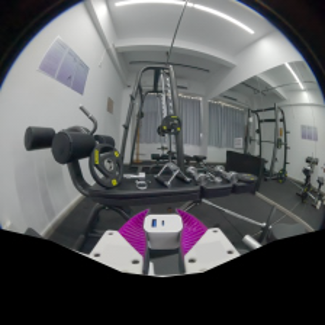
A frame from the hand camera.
(1) Based on this photo, what's the distance between the dumbbell rack at (196, 174) and the spot at (150, 102) (feet)? Number only.
Solution: 13.2
(2) Based on this photo, what's the distance between the black weight bench at (147, 193) and the spot at (144, 115) (feet)? Number only.
Solution: 13.2
(3) Based on this photo, what's the distance between the spot at (241, 90) and the spot at (239, 158) (feet)? Number only.
Solution: 10.8
(4) Based on this photo, what's the distance between the spot at (245, 103) and the spot at (181, 79) (feet)? Number only.
Solution: 9.5
(5) Is the spot at (150, 102) or the dumbbell rack at (196, 174) the nearer one?
Solution: dumbbell rack at (196, 174)
